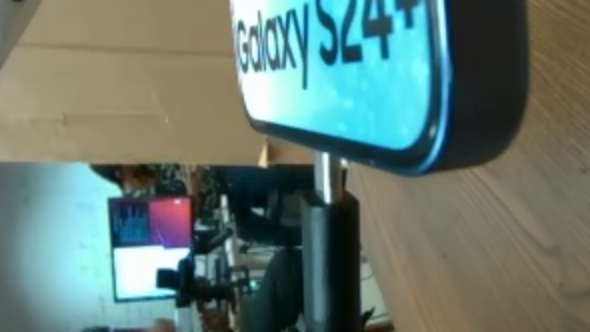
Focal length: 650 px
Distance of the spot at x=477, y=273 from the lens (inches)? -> 19.3 in
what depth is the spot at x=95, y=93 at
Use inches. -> 31.0 in
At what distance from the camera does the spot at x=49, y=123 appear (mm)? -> 795 mm
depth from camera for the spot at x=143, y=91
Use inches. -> 31.2 in
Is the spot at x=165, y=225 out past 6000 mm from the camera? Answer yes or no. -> no
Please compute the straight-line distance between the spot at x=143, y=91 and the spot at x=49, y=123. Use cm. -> 11.7 cm
